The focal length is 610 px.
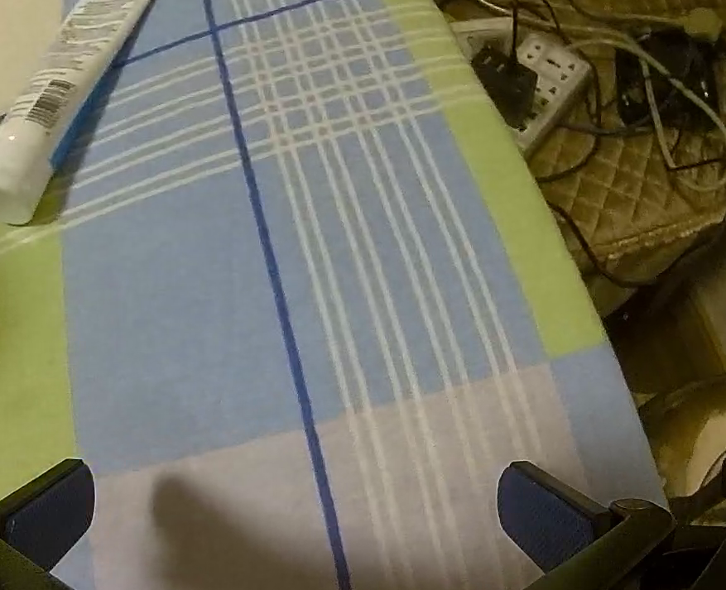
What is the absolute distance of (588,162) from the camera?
58.2cm

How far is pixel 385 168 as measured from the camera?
8.25 inches

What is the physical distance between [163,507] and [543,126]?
20.14 inches

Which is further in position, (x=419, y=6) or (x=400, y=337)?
(x=419, y=6)

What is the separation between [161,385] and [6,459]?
0.062 m

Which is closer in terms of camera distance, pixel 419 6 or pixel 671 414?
pixel 419 6

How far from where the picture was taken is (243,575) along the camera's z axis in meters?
0.158

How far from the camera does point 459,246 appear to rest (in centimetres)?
19.6

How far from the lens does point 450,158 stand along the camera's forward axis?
0.686 ft

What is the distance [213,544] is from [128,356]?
0.067 m

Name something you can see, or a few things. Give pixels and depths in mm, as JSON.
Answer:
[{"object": "power strip", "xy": [547, 77], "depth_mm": 582}]

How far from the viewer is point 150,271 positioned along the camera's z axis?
200 millimetres

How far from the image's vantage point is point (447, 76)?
8.83 inches

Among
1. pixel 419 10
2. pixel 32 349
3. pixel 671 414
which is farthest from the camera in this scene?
pixel 671 414

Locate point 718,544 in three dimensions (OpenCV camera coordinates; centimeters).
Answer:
(5.5, 3.7, 7.7)

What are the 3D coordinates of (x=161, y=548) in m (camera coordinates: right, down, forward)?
(-0.058, 0.074, 0.163)

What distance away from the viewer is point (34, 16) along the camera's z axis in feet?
0.883

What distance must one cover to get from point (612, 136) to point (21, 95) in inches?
21.69
